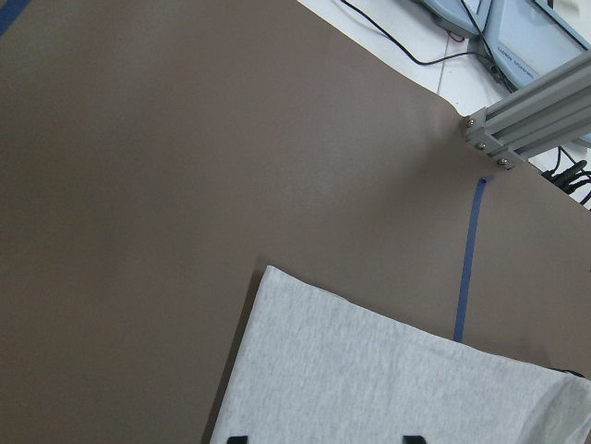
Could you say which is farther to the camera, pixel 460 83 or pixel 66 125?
pixel 460 83

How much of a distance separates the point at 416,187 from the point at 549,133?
0.13m

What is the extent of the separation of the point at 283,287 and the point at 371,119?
0.591 ft

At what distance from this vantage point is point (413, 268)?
36.3 centimetres

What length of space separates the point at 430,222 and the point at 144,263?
24.8cm

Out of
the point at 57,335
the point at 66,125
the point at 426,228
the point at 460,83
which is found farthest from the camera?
the point at 460,83

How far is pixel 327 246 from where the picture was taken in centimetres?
32.9

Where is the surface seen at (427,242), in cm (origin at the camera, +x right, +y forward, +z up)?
(11.5, 37.8, -1.6)

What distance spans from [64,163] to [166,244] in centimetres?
7.7

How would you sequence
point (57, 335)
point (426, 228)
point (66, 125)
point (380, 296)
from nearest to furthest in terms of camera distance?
point (57, 335), point (66, 125), point (380, 296), point (426, 228)

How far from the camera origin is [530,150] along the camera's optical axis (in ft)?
1.38

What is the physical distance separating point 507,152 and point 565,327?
18.9 cm

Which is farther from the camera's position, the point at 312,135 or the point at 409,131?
the point at 409,131

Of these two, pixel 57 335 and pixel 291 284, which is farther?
pixel 291 284

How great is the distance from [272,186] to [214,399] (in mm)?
151

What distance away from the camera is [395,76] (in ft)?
1.36

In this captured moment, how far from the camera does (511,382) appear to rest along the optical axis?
378mm

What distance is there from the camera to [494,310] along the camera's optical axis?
0.40 m

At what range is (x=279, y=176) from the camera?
0.33m

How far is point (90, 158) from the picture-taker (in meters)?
0.27

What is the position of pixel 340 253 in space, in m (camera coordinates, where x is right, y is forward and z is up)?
(0.034, 0.333, -0.023)

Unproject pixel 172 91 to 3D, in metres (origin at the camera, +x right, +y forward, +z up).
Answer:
(-0.087, 0.303, 0.094)

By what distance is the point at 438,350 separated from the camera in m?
0.35
